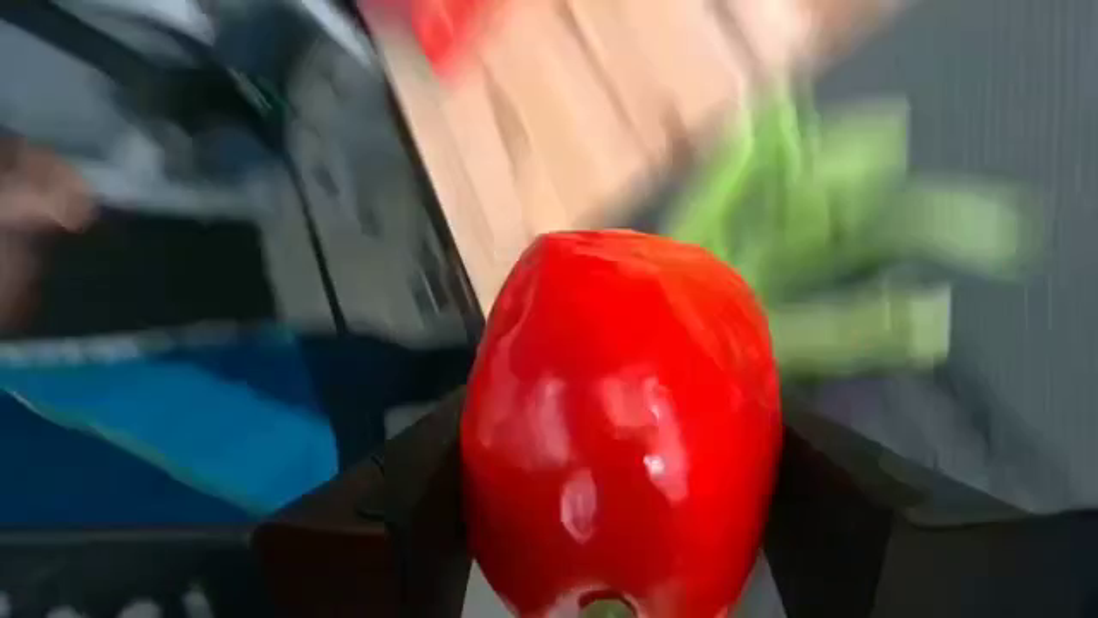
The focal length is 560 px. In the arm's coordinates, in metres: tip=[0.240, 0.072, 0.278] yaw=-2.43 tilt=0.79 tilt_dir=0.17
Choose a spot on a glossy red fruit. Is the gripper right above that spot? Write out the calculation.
Glossy red fruit: at (623, 418)
Where the gripper would land: (898, 346)
Gap right in the image ~ 0.023 m, after correcting for the viewing angle (in raw pixels, the point is left of the landing spot)
Gap up in the image ~ 0.004 m
Image right, in the arm's axes = (cos(yaw), sin(yaw)) = (cos(-2.43), sin(-2.43)) = (-0.757, -0.653)
Image up, in the arm's axes = (-sin(yaw), cos(yaw)) = (0.653, -0.757)
Move = gap right * image right + gap up * image up = 0.023 * (-0.757, -0.653) + 0.004 * (0.653, -0.757) = (-0.015, -0.018) m
Goal = tip + move = (0.240, 0.072) + (-0.015, -0.018) = (0.225, 0.054) m
Length of the move = sqrt((-0.015)**2 + (-0.018)**2) = 0.023 m
Lined up (within 0.02 m)? 0.023 >= 0.02, so no
